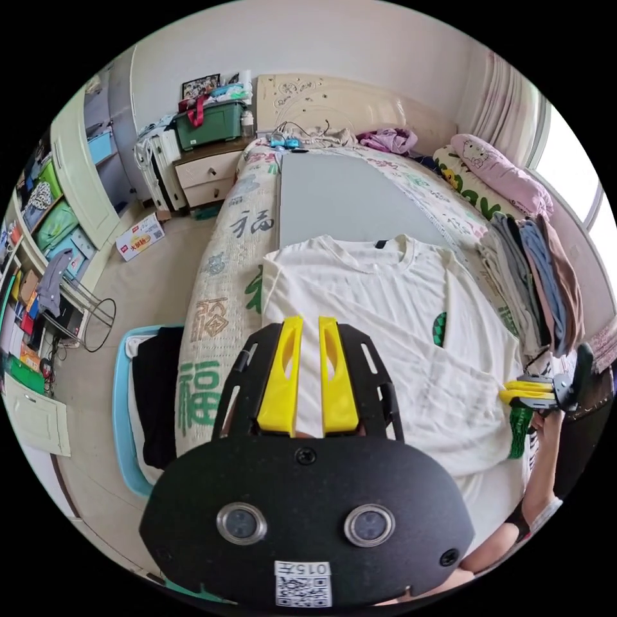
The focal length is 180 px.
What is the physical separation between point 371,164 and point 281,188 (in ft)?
2.234

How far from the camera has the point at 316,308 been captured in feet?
0.878

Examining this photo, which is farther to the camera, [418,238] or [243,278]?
[418,238]

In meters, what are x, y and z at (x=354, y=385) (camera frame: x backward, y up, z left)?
(-0.075, -0.031, -0.019)

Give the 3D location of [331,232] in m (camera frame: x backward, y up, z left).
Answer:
(-0.366, 0.176, -0.043)

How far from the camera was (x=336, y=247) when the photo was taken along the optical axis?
1.015 ft

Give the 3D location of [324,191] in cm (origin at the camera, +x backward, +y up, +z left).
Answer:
(-47.4, 37.1, -4.1)

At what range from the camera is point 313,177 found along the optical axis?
53.7cm

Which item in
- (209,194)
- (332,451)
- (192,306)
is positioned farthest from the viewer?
(209,194)

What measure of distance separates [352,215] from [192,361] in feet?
1.529

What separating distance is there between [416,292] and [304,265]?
0.212 metres

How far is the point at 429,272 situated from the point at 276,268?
30.5cm

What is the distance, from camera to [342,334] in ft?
0.336

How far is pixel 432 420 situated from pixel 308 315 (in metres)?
0.229

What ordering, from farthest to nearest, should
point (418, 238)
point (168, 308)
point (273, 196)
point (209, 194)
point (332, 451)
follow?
point (209, 194)
point (168, 308)
point (273, 196)
point (418, 238)
point (332, 451)

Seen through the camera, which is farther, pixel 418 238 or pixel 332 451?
pixel 418 238

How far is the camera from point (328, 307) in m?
0.269

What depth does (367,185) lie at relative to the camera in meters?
0.542

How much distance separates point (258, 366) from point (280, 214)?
0.410 m

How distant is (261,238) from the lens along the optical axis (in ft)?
1.220

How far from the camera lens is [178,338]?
1.331 ft

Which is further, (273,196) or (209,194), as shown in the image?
(209,194)

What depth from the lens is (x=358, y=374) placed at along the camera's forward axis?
0.259 ft
